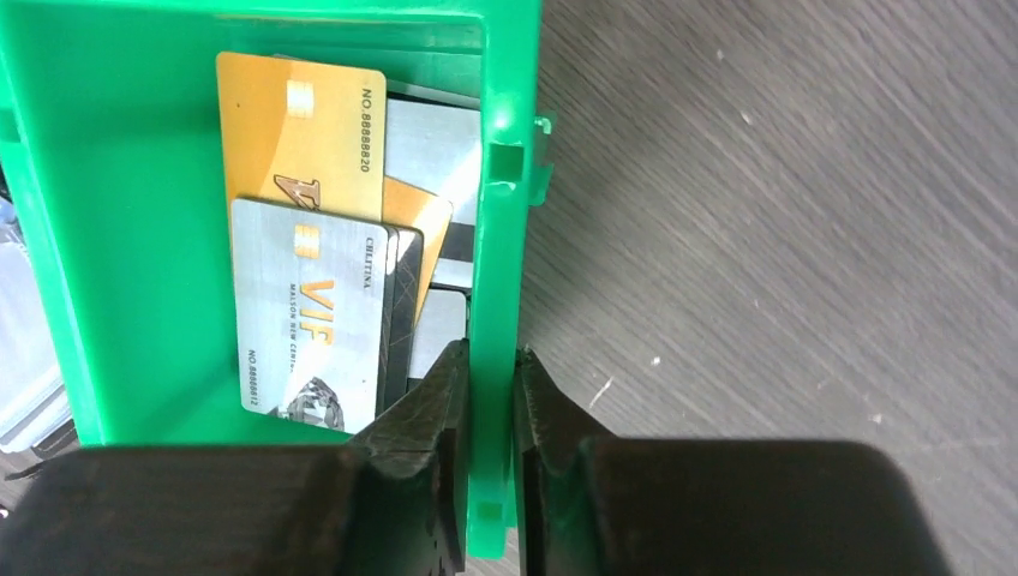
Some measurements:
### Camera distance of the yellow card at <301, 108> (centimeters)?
16.0 centimeters or so.

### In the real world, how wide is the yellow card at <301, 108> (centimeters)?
Maybe 5.3 centimeters.

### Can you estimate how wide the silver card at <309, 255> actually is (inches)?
Roughly 2.1 inches.

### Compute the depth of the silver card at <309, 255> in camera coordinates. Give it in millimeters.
Somewhere near 175 millimeters.

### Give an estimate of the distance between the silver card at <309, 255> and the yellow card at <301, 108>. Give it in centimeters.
It's about 4.7 centimeters.

